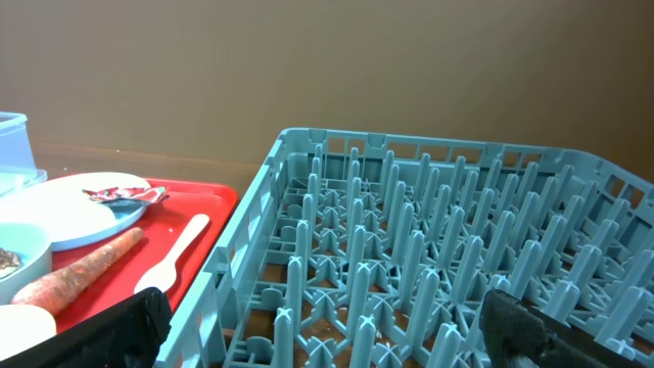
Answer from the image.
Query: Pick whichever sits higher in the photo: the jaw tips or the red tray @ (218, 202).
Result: The red tray @ (218, 202)
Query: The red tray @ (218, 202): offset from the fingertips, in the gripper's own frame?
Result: Left 16.1cm, down 16.1cm, forward 36.6cm
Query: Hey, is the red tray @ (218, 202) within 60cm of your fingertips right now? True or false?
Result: True
